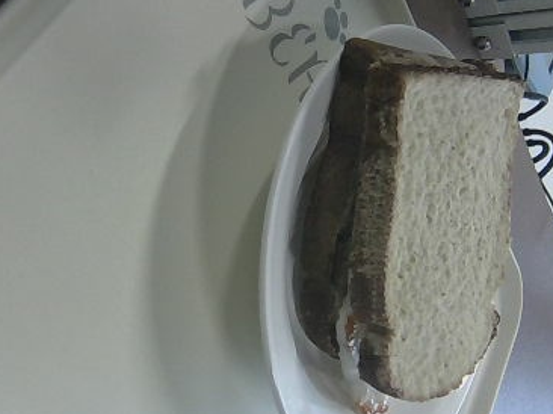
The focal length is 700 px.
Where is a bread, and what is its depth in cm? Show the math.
Position in the image: (405, 228)
Edges: (380, 391), (431, 59)
Size in pixels = sqrt((431 - 380)**2 + (391 - 59)**2) = 336 px
Physical size ~ 13.5 cm
Distance = focal length * physical size / size in pixels = 700 * 13.5 / 336 = 28.1 cm
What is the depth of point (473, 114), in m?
0.293
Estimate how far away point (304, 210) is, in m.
0.287
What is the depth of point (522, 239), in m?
0.510
